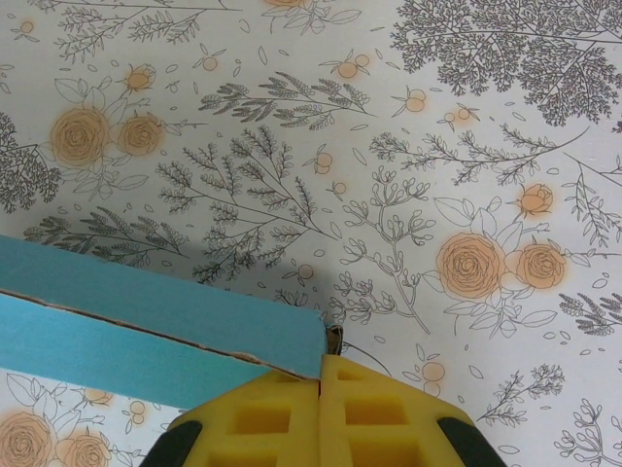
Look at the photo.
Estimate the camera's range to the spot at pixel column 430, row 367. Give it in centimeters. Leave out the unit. 22.0
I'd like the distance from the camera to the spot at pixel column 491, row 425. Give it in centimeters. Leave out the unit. 21.4
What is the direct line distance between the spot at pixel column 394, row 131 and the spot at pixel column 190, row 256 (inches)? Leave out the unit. 5.8
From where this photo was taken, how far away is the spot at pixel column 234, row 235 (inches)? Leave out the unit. 9.2
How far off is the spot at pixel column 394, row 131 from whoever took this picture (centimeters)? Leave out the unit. 23.5
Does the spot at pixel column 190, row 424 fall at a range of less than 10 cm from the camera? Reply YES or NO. YES
